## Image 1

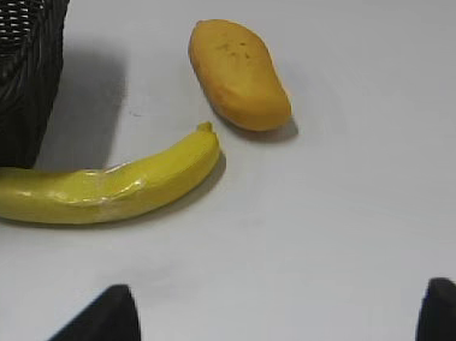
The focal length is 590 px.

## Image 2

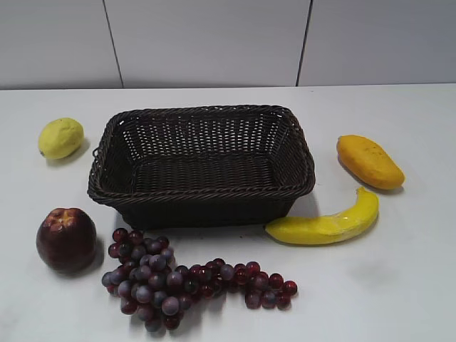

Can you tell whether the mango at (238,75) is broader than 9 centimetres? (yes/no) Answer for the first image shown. no
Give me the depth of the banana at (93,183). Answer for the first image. 38.9 centimetres
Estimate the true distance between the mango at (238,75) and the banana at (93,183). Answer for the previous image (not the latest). 13.3 centimetres
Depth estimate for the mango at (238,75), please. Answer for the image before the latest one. 44.1 centimetres
